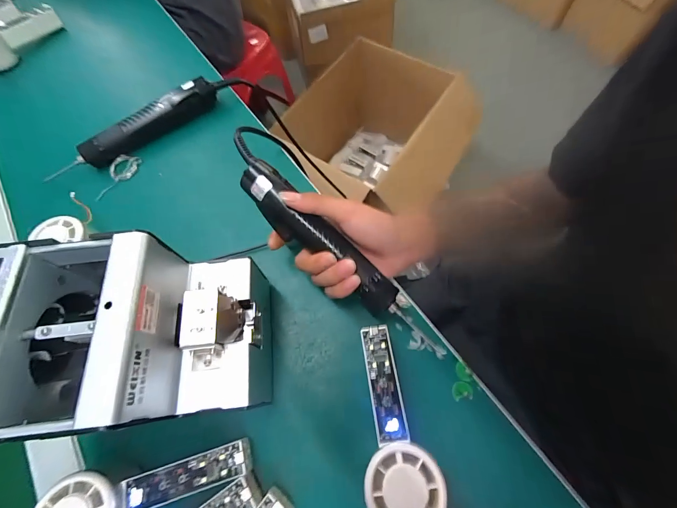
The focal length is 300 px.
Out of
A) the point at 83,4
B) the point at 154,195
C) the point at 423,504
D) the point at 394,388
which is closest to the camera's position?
the point at 423,504

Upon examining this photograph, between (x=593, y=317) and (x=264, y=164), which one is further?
(x=593, y=317)

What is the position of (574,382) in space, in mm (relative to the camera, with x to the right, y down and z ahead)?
(286, 156, 366)

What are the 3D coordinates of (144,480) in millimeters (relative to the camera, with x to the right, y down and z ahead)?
(-158, 184, 246)

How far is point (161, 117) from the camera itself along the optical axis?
0.423 meters

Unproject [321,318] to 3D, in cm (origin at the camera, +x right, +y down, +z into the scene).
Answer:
(-1.9, 7.0, 32.9)

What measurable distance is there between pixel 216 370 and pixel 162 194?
33.9 cm

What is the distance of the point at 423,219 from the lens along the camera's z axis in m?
0.302

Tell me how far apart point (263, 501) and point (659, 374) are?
43.8cm

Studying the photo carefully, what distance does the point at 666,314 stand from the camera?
0.367 metres

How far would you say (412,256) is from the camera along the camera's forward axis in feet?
1.029

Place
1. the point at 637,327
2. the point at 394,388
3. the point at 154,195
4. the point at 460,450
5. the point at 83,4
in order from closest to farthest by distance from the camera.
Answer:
the point at 394,388
the point at 460,450
the point at 637,327
the point at 154,195
the point at 83,4

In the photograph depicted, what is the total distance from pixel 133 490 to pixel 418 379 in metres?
0.306

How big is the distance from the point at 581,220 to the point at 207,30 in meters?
0.955

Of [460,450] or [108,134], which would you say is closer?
[460,450]

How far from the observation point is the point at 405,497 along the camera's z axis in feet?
0.694

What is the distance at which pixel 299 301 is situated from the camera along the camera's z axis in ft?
1.107

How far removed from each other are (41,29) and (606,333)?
1030mm

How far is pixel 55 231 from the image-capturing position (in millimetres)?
323

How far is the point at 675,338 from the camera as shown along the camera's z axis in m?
0.353

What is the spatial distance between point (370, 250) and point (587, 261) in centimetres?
34.0

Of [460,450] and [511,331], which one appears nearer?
[460,450]

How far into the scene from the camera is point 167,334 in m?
0.248
